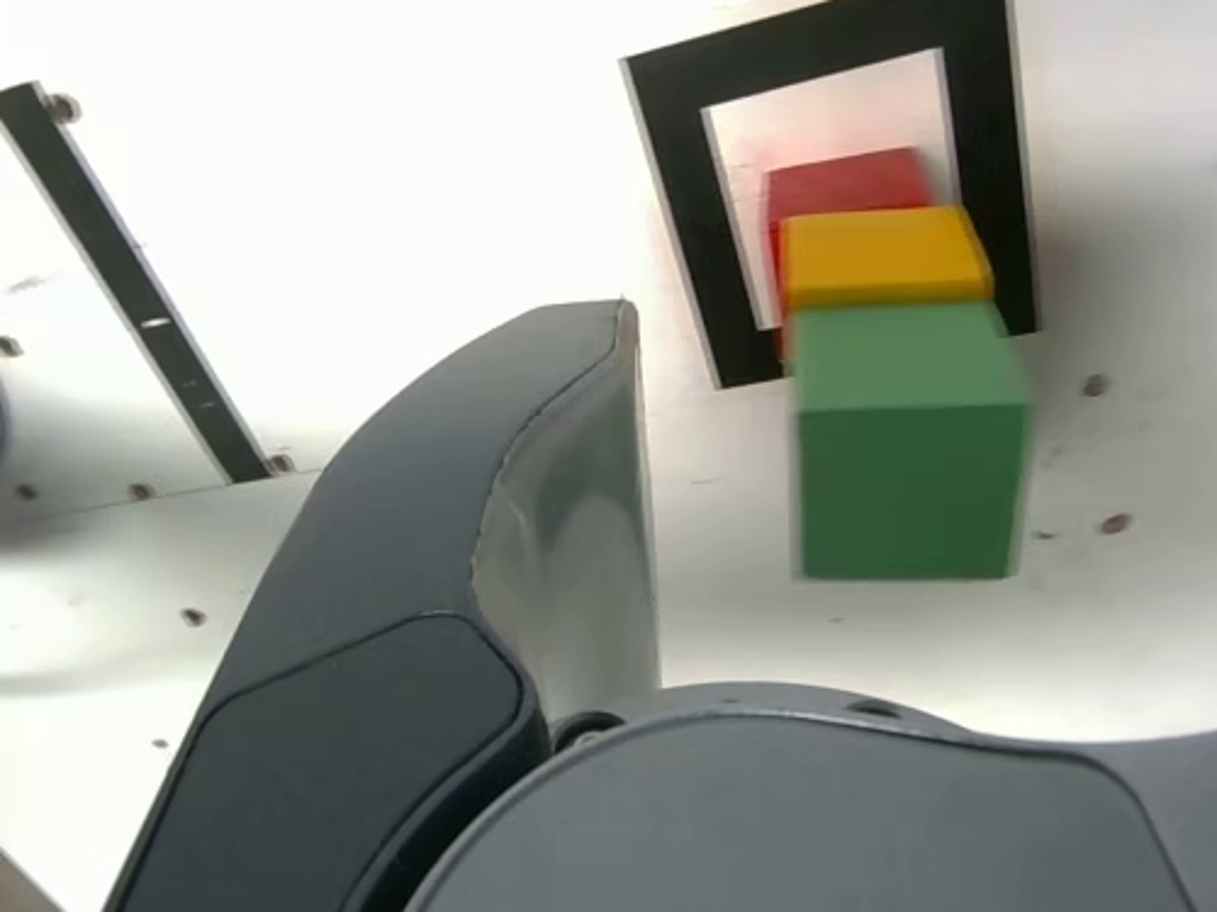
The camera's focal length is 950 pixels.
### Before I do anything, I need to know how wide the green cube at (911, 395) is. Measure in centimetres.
Somewhere near 3.9 centimetres.

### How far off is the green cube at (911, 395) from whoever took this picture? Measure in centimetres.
About 16.4 centimetres.

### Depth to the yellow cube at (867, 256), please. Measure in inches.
Around 8.1 inches.

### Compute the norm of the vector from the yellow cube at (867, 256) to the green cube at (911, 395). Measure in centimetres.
Looks like 5.0 centimetres.

